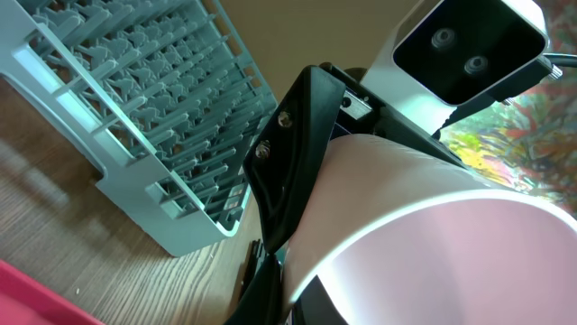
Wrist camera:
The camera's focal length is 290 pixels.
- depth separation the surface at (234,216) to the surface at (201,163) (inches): 2.9
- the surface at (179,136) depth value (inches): 20.3
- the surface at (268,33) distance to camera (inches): 28.6
